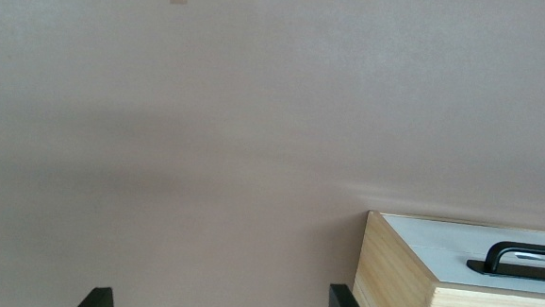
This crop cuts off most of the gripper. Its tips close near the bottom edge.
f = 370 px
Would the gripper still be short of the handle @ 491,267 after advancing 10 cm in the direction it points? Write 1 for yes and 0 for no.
1

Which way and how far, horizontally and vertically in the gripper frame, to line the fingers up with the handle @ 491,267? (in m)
0.276 m right / 0.080 m down

